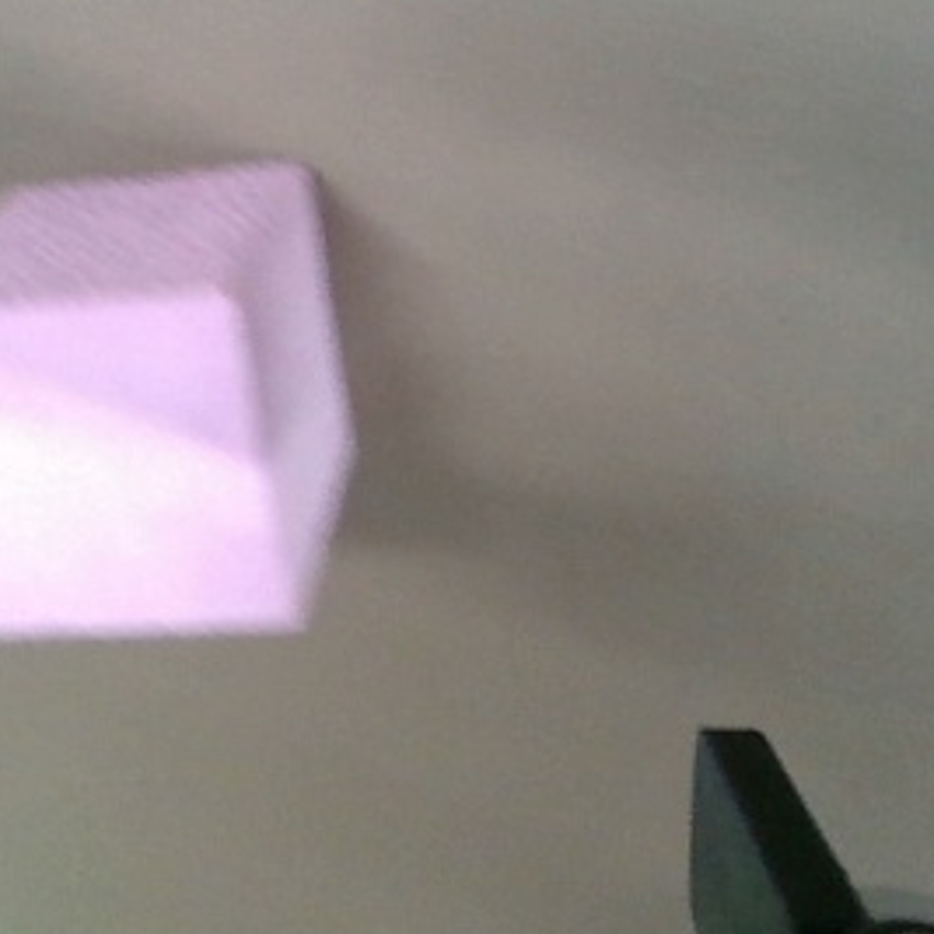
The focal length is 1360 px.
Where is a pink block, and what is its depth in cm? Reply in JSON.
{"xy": [117, 355], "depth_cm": 21.0}
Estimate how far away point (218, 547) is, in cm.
22.2
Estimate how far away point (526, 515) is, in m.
0.28
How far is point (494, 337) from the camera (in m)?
0.27
